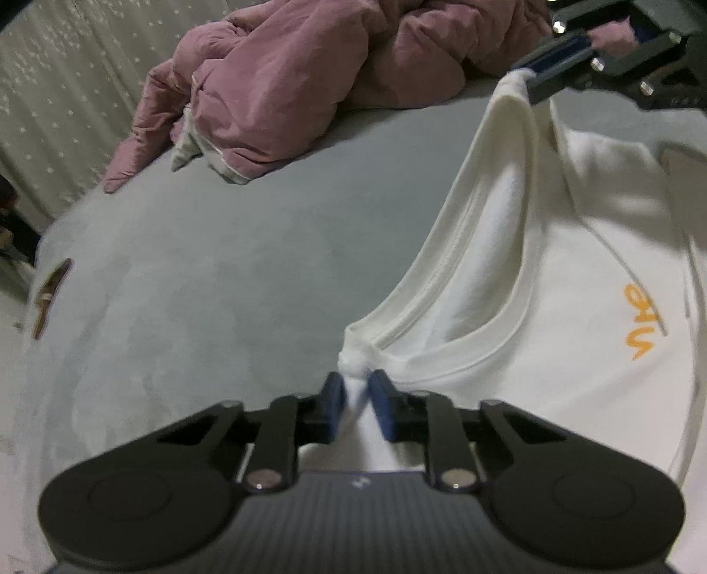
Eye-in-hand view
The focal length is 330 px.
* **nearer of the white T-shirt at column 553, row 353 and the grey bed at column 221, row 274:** the white T-shirt
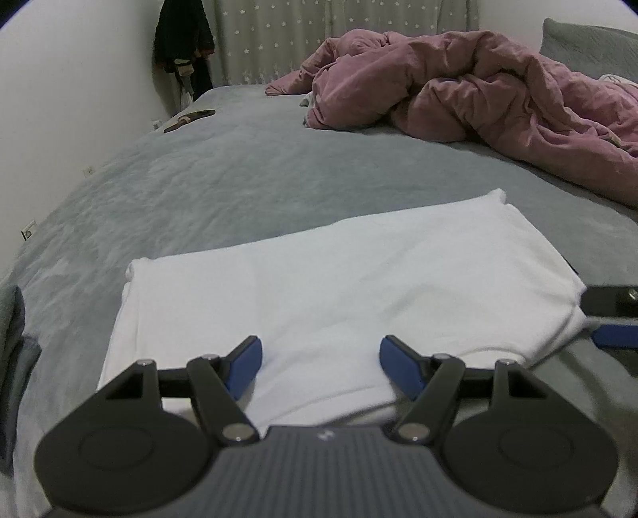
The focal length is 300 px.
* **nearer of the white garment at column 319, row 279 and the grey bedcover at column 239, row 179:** the white garment
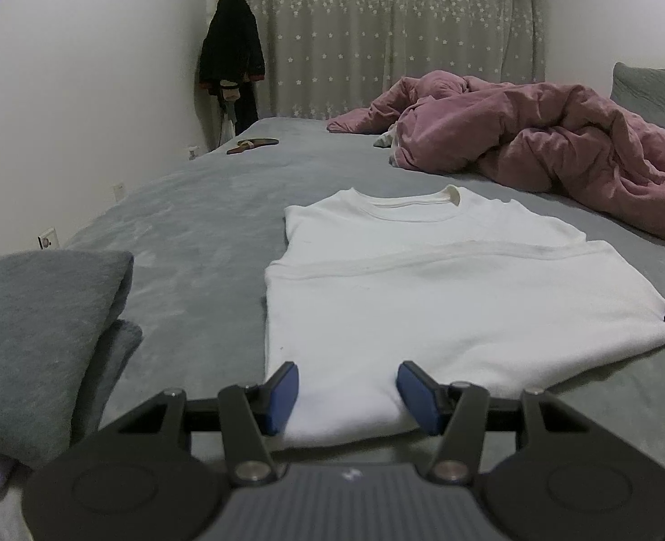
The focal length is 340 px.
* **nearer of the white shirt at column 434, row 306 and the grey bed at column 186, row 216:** the white shirt
